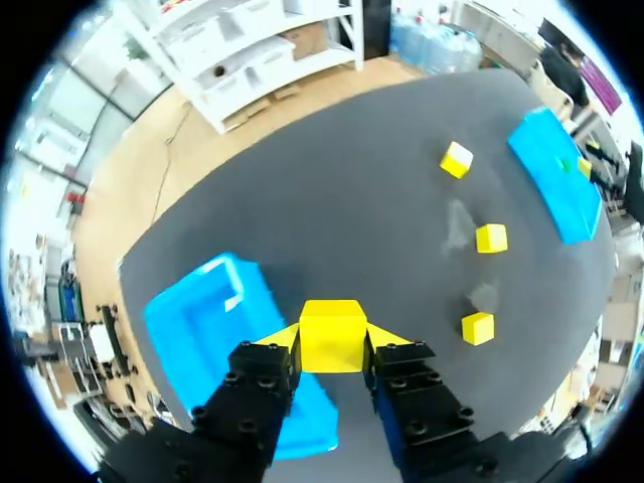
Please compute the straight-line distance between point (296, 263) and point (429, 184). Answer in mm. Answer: 195 millimetres
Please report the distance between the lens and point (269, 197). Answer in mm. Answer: 262 millimetres
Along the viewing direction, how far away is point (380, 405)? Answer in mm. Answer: 68 millimetres
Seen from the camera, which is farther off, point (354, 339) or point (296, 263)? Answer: point (296, 263)
